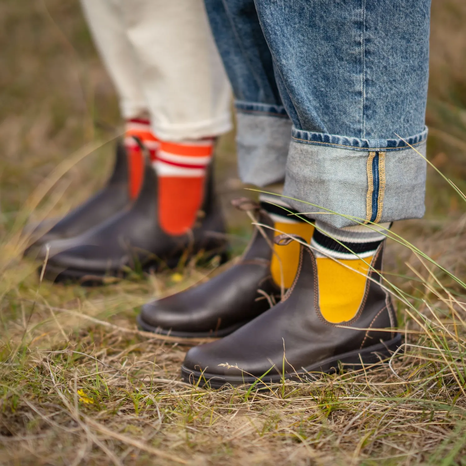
Which of the leather upper at column 299, row 329 and the spot at pixel column 168, row 184 is at the front, depth-wise? Answer: Pretty sure it's the leather upper at column 299, row 329.
Which of the rolled denim cuff at column 356, row 178 and the spot at pixel column 197, row 55 is at the front, depth-wise? Answer: Pretty sure it's the rolled denim cuff at column 356, row 178.
Work out how far the spot at pixel column 375, row 164 is from the camera's viewpoint. Answer: About 85.4 cm from the camera.
If I drew a straight line from the leather upper at column 299, row 329 to the rubber outsole at column 306, row 374, how long would it be? Answer: It's about 5.7 cm.
